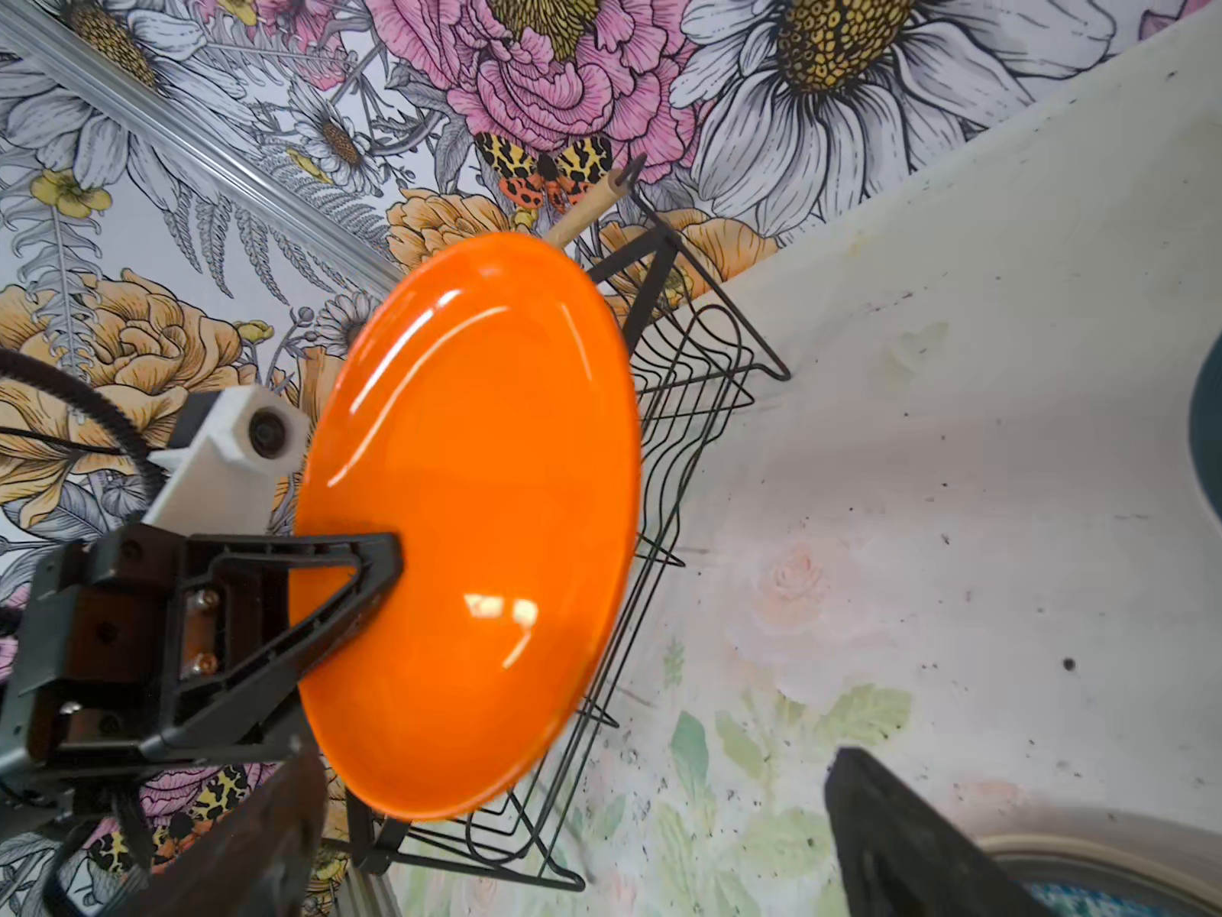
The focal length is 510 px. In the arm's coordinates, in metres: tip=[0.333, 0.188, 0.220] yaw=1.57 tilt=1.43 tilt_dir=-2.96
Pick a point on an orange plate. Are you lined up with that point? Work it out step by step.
Orange plate: at (477, 428)
Spot straight below the gripper: below the picture
Gap right in the picture ≈ -0.010 m
Gap up in the picture ≈ 0.093 m
Picture right, in the arm's axes = (cos(yaw), sin(yaw)) = (cos(1.57), sin(1.57)) = (0.001, 1.000)
Picture up, in the arm's axes = (-sin(yaw), cos(yaw)) = (-1.000, 0.001)
Move = gap right × picture right + gap up × picture up = -0.010 × (0.001, 1.000) + 0.093 × (-1.000, 0.001) = (-0.093, -0.010) m
New position = tip + move = (0.333, 0.188) + (-0.093, -0.010) = (0.240, 0.178) m
Distance to move = √((-0.093)² + (-0.010)²) = 0.094 m
Lined up (within 0.02 m)? 0.094 ≥ 0.02, so no
